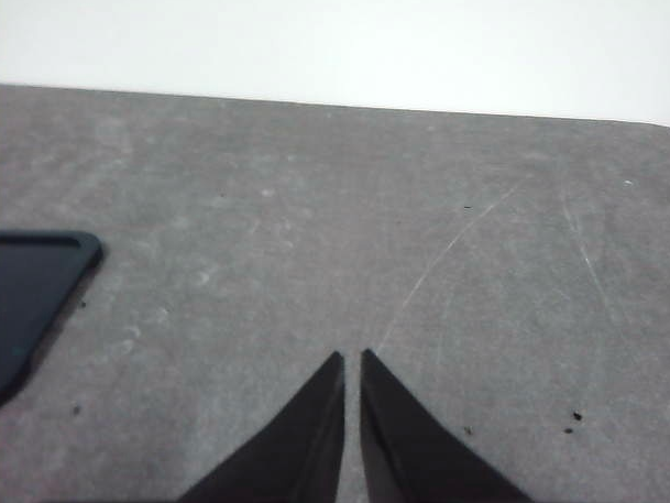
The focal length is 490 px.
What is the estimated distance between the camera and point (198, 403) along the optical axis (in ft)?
0.861

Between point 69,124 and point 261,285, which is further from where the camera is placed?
point 69,124

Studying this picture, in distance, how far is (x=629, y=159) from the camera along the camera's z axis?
0.608m

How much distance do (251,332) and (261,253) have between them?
0.088 m

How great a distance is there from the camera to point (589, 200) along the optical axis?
1.642 ft

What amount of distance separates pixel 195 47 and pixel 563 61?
0.506m

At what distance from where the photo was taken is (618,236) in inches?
17.35

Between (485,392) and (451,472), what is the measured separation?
0.737 feet

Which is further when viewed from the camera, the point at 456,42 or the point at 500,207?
the point at 456,42

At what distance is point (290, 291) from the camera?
0.346 metres

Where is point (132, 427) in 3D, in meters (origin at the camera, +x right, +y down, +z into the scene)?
(-0.099, 0.087, 0.249)

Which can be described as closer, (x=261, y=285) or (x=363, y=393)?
(x=363, y=393)

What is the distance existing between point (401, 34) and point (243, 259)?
44.3 centimetres

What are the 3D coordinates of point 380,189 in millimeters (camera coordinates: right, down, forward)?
(45, -61, 491)

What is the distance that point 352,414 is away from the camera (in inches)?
10.28

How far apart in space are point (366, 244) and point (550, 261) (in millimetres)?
150

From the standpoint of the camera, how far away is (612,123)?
28.73 inches

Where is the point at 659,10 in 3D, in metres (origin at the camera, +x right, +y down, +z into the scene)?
(0.430, -0.320, 0.642)

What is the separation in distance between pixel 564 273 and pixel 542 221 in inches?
3.30

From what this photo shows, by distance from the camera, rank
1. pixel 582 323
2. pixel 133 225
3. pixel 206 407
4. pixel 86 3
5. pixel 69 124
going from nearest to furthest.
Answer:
pixel 206 407
pixel 582 323
pixel 133 225
pixel 69 124
pixel 86 3

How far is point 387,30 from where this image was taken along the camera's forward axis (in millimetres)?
662

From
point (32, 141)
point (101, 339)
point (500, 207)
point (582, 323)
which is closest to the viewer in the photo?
point (101, 339)

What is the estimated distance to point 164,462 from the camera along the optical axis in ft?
0.766
